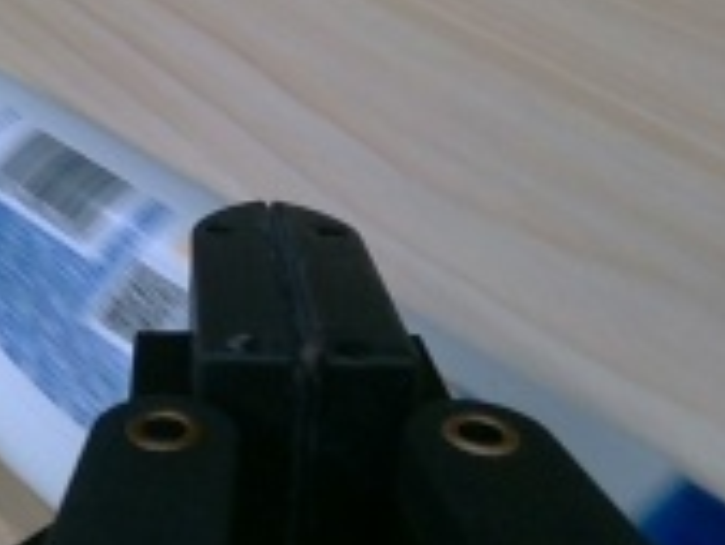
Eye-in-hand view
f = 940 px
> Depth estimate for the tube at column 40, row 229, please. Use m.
About 0.155m.
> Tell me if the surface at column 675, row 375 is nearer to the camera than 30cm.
Yep
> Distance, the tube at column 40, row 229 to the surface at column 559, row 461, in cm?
They're about 11.0cm apart.
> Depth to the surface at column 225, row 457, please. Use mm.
About 68mm from the camera.
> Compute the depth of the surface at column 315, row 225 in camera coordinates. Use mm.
About 104mm.
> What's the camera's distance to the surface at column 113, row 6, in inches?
9.1in.
